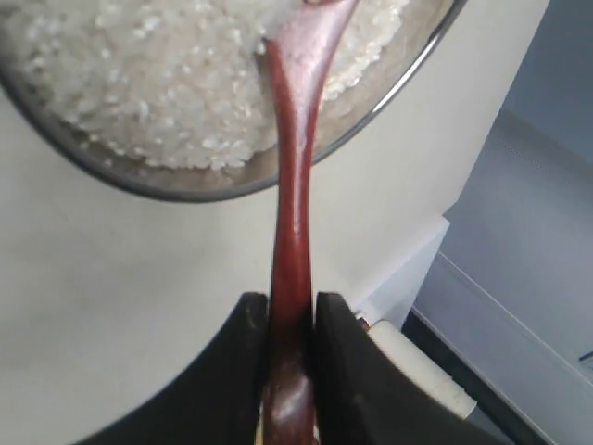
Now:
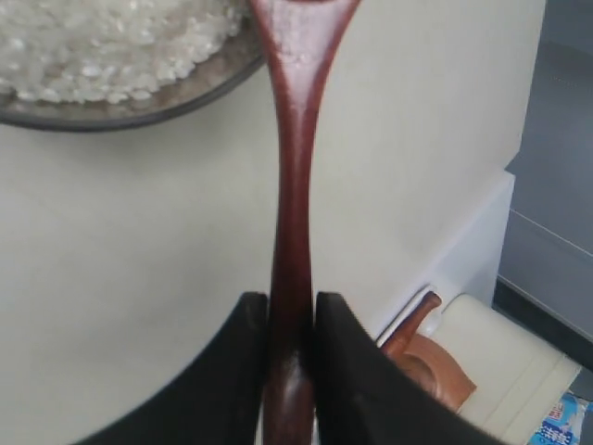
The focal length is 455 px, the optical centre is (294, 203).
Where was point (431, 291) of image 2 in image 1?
[362, 317]
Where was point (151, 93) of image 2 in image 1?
[243, 166]
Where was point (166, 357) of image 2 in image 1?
[124, 371]
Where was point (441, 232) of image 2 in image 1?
[380, 265]
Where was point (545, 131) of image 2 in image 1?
[472, 179]
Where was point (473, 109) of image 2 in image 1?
[434, 165]
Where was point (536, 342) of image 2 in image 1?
[440, 374]
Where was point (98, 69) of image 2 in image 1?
[217, 148]
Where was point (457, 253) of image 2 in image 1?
[388, 285]
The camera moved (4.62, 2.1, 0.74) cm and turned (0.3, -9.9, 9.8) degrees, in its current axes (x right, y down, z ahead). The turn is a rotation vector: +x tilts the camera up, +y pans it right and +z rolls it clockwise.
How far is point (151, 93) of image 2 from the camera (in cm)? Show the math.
Match in image 1: (243, 166)
Lens distortion: small
With the camera's turn undone = (243, 166) rotated by (-0.3, 9.9, -9.8) degrees = (316, 171)
Shift in x = 316 - 151 = 165 px
Pixels from centre = 316 - 294 = 22 px
Depth = (focal length * move right - pixels from centre * move ahead) / shift = (455 * 4.62 - 22 * 0.74) / 165 = (2102.1 - 16.28) / 165 = 2085.82 / 165 = 12.6 cm
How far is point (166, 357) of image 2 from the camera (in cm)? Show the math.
Match in image 1: (124, 371)
Lens distortion: small
With the camera's turn undone = (124, 371) rotated by (-0.3, 9.9, -9.8) degrees = (238, 386)
Shift in x = 238 - 166 = 72 px
Pixels from centre = 238 - 294 = -56 px
Depth = (focal length * move right - pixels from centre * move ahead) / shift = (455 * 4.62 - (-56) * 0.74) / 72 = (2102.1 - (-41.44)) / 72 = 2143.54 / 72 = 29.8 cm
